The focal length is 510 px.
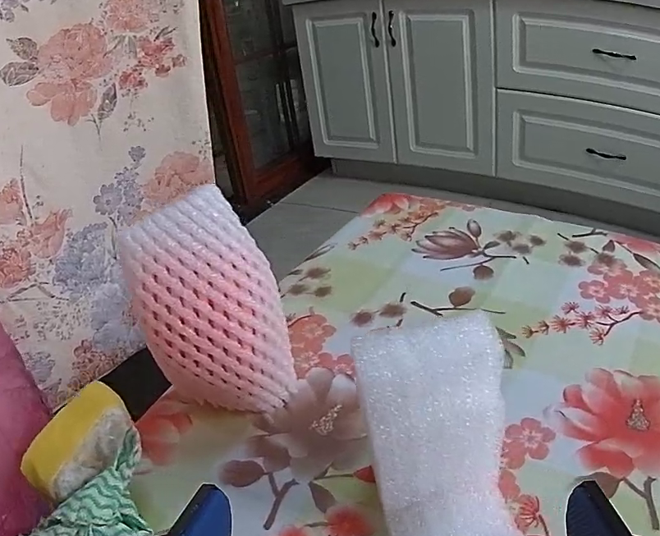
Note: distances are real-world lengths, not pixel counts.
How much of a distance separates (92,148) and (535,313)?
48.5 cm

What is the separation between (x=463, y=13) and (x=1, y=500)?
1618mm

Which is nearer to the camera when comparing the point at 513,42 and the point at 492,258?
the point at 492,258

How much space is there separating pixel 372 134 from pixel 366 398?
178.2 cm

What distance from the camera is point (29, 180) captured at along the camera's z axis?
1.513 feet

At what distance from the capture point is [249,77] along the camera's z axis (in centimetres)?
198.5

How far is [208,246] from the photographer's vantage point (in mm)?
236

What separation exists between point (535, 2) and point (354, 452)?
147.7 centimetres

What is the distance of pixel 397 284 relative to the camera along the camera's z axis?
0.348 meters

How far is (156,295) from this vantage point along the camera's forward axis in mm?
231

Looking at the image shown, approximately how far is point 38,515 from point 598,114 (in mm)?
1580

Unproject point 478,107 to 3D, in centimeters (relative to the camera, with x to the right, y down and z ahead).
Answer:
(46.3, -54.1, 155.7)

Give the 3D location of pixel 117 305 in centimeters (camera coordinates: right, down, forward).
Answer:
(-25.9, 3.7, 57.9)

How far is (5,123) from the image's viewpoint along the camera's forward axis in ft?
1.381

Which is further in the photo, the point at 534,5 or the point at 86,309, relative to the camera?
the point at 534,5

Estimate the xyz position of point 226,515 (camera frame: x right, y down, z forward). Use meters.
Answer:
(-0.026, 0.056, 0.107)

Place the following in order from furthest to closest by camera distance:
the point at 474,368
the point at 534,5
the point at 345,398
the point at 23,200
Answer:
the point at 534,5, the point at 23,200, the point at 345,398, the point at 474,368

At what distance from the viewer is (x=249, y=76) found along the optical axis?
1.985 m

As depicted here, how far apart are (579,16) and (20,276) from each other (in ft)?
4.786

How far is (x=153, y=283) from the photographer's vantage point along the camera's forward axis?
0.230 meters

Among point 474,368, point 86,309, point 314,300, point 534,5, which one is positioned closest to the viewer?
point 474,368

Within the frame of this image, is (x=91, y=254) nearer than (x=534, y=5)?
Yes

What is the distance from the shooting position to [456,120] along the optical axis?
1629 mm
